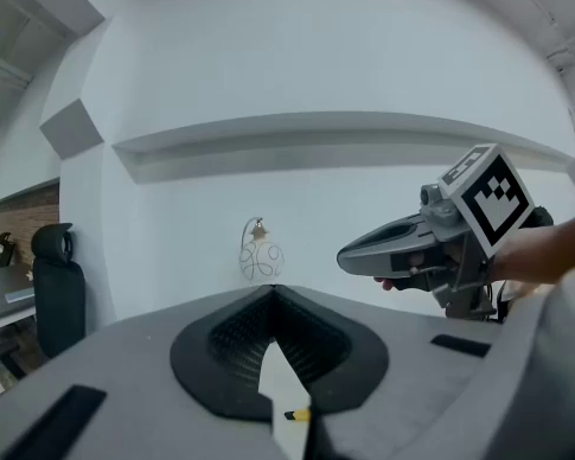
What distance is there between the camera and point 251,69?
16.95 inches

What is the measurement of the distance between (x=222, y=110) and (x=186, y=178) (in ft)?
1.055

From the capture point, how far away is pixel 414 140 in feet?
2.063

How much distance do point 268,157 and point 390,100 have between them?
47.5 cm

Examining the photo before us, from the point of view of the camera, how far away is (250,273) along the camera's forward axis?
48.3cm

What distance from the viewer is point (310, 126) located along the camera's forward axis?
0.567 m

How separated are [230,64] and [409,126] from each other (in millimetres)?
709

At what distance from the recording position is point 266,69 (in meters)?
0.431

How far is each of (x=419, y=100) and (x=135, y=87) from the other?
108.7 centimetres

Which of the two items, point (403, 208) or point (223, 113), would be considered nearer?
point (223, 113)

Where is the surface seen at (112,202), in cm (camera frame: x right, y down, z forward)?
(-68.4, -8.3, 50.9)

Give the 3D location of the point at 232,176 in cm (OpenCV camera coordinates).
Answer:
(-20.8, -20.4, 63.7)

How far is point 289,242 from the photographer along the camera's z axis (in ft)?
2.214

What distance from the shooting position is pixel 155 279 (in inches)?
27.30

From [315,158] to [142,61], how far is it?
2.852 feet

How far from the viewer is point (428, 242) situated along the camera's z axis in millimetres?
141

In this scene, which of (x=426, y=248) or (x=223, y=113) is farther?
(x=223, y=113)

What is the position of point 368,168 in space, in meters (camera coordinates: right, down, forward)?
(0.319, -0.230, 0.643)

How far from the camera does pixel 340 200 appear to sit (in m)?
0.658

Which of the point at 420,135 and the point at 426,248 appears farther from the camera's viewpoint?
the point at 420,135

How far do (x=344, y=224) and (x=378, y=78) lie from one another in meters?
0.536
